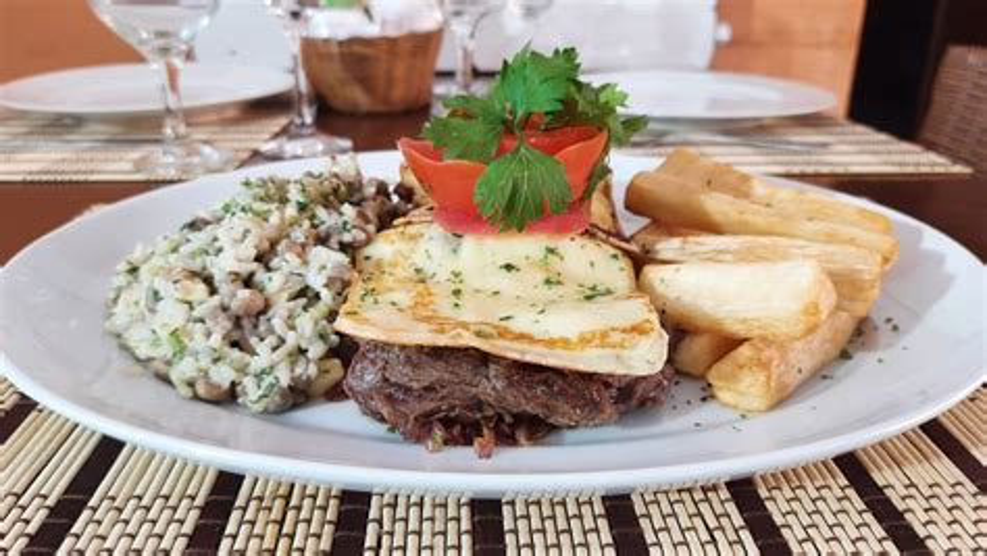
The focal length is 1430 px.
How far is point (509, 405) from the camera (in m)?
0.496
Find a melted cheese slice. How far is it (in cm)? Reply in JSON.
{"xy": [507, 300], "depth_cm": 52.1}
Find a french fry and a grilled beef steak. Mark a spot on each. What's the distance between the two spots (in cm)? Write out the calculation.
French fry: at (740, 215), depth ≈ 61.0 cm
Grilled beef steak: at (486, 396), depth ≈ 49.6 cm
Difference across the image ≈ 12.7 cm
Depth difference = 61.0 − 49.6 = 11.4 cm
Straight-line distance = √(difference across the image² + depth difference²) = √(12.7² + 11.4²) = 17.1 cm
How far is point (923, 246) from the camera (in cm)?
64.0
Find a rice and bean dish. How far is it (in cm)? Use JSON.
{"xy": [252, 288], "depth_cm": 56.0}
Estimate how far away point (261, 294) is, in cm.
55.5
